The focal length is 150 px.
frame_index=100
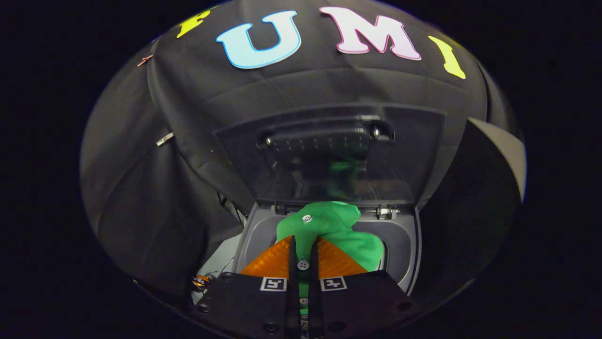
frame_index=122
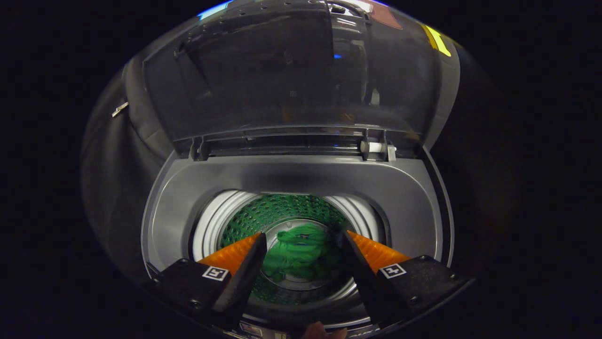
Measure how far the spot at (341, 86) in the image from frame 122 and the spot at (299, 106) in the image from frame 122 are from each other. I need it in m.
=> It's about 0.047m.
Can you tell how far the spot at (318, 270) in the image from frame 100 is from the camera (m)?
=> Roughly 0.084m from the viewpoint.
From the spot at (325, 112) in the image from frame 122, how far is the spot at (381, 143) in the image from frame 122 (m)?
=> Around 0.069m, point to point.
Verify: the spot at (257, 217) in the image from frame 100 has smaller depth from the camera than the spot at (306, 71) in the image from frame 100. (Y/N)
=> Y.
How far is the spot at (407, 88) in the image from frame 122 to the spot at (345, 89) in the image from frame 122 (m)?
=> About 0.064m.
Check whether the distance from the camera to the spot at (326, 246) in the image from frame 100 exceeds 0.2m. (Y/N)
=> N.
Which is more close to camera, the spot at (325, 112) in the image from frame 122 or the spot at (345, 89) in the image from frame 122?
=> Closer: the spot at (345, 89) in the image from frame 122
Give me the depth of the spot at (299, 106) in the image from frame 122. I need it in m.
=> Looks like 0.137m.
